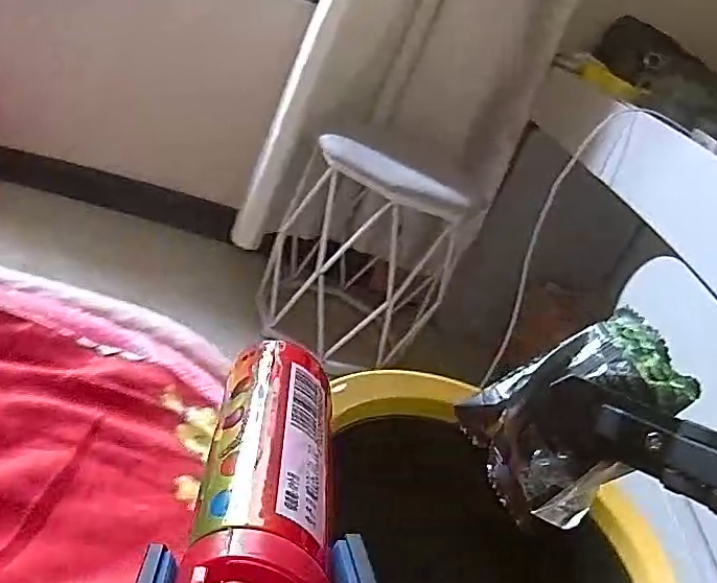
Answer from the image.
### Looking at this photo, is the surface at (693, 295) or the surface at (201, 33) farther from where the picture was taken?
The surface at (201, 33), it's more distant.

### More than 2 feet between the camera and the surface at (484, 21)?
yes

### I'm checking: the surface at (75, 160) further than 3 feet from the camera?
yes

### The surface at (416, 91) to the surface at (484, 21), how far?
Straight line: 0.7 feet.

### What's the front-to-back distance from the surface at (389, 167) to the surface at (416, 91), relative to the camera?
0.8 feet farther.

